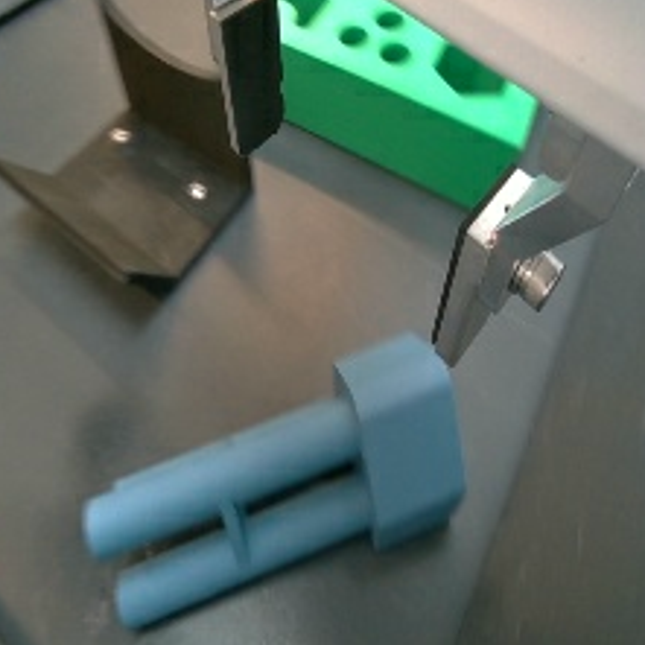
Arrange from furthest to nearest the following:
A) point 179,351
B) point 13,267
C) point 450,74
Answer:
point 450,74 → point 13,267 → point 179,351

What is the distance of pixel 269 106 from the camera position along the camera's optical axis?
0.559 ft

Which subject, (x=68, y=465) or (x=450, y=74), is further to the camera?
(x=450, y=74)

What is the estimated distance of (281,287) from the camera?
0.28 m

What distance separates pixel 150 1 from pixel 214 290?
0.897 ft

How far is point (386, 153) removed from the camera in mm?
316

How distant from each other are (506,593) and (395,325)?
12.0cm

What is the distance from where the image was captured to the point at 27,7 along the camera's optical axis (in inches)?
16.29

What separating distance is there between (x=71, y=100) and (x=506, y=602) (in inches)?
15.37

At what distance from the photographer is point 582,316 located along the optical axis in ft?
0.85

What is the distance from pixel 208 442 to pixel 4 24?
37.3 cm

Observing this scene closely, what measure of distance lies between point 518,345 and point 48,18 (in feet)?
1.47

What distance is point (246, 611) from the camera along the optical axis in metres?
0.20

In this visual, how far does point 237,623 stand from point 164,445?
0.08 m

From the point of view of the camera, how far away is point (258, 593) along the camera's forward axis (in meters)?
0.21

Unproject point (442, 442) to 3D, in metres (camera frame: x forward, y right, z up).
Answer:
(0.188, 0.049, -0.037)

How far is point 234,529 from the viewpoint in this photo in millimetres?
186

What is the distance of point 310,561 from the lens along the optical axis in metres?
0.21

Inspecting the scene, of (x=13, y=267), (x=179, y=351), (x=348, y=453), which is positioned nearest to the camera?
(x=348, y=453)

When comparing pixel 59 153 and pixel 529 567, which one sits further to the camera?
pixel 59 153

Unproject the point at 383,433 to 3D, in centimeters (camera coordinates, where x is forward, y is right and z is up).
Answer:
(18.3, 2.4, -3.3)

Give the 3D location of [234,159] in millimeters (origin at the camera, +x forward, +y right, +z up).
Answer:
(299, -58, 81)

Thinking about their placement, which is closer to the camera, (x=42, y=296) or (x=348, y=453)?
(x=348, y=453)
